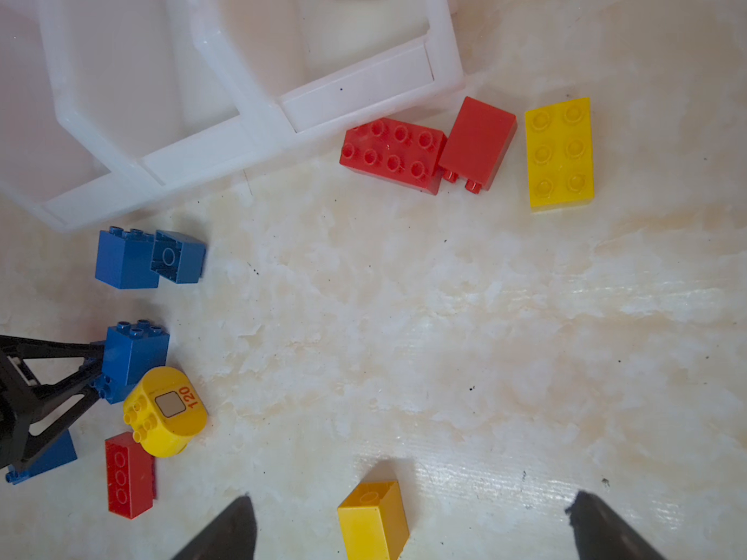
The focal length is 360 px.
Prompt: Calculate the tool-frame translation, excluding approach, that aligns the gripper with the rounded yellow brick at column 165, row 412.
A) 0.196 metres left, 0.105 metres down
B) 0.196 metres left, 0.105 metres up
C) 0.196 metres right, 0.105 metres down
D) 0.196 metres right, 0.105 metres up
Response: A

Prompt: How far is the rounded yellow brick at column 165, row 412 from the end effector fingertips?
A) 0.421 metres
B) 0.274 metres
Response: B

